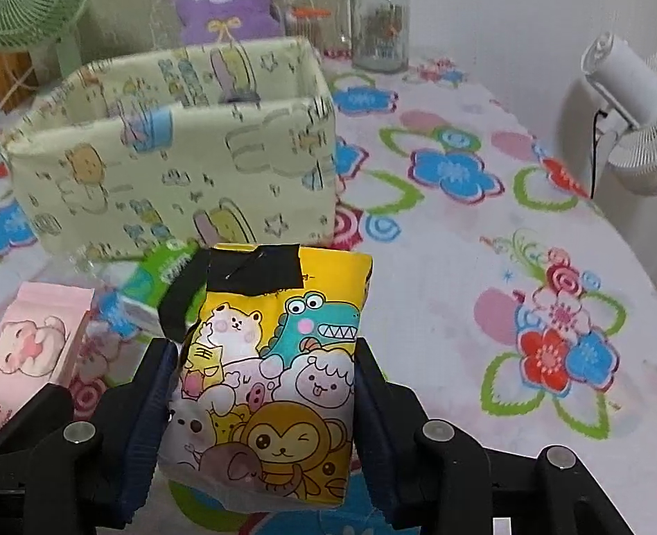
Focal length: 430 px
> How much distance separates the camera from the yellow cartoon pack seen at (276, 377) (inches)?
4.0 in
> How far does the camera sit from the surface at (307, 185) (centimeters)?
23.2 cm
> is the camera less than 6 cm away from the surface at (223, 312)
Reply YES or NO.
NO
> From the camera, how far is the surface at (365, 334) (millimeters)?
219 mm
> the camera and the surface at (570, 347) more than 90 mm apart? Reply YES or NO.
YES
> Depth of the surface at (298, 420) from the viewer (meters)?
0.096 m
